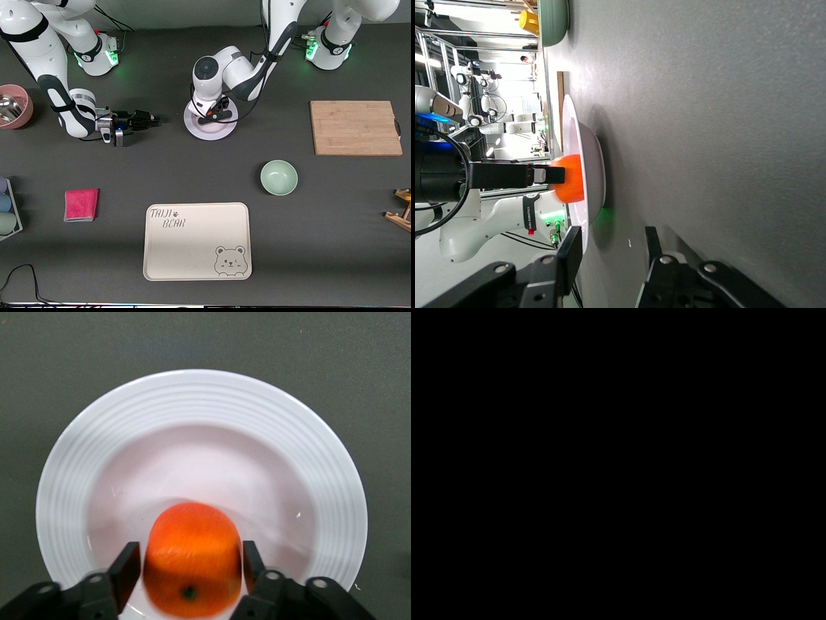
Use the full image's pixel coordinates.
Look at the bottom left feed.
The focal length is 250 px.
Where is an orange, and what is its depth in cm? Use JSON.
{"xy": [193, 558], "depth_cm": 13.2}
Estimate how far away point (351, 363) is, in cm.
16.6
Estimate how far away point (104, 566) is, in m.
0.186
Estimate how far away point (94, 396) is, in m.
0.178
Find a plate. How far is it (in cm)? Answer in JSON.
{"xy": [193, 408], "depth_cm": 15.5}
